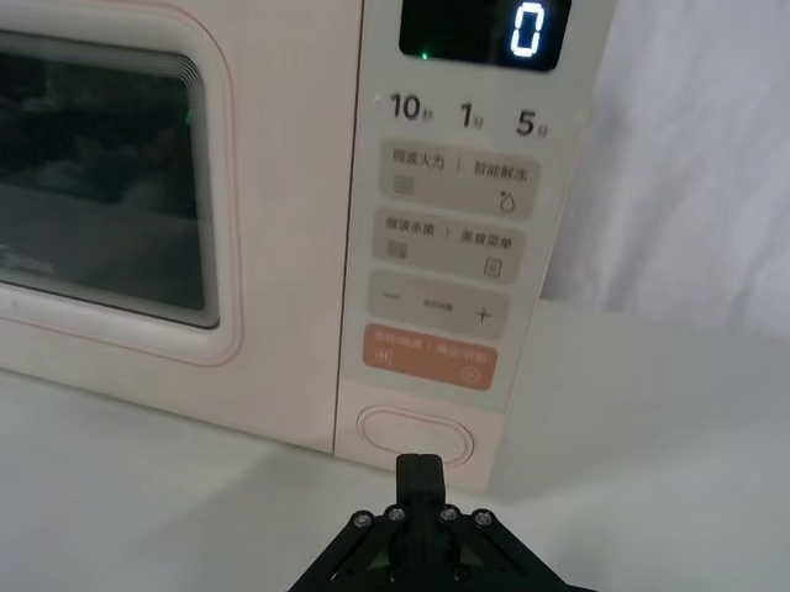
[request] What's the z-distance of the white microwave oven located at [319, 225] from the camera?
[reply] 0.196 m
